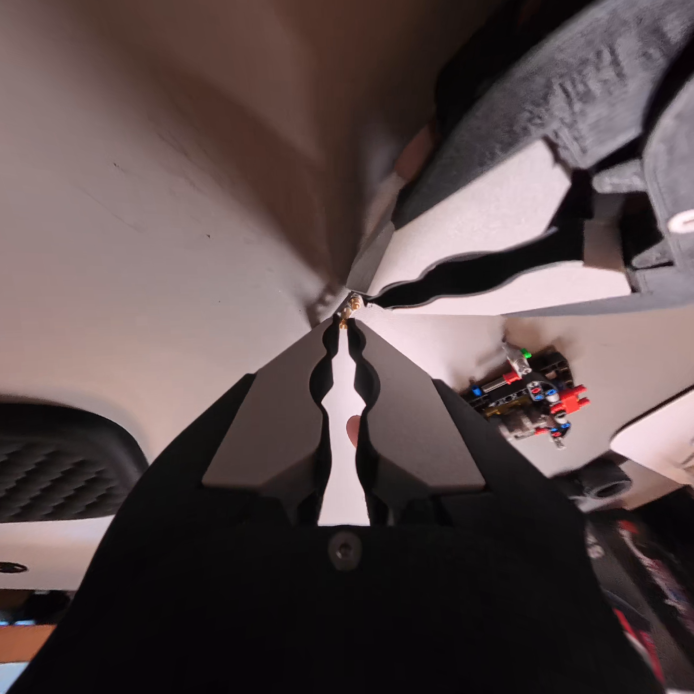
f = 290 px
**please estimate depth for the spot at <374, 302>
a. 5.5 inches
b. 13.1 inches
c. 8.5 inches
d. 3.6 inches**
a. 5.5 inches

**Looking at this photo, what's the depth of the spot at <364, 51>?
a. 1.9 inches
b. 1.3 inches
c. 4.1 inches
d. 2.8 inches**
c. 4.1 inches

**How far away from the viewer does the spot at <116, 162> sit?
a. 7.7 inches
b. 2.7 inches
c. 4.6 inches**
c. 4.6 inches

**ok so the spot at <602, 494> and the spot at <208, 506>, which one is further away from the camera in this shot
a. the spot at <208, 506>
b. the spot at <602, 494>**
b. the spot at <602, 494>

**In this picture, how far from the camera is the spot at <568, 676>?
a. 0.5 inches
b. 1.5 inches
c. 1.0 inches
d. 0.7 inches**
b. 1.5 inches

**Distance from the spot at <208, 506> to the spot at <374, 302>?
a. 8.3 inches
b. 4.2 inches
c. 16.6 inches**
b. 4.2 inches

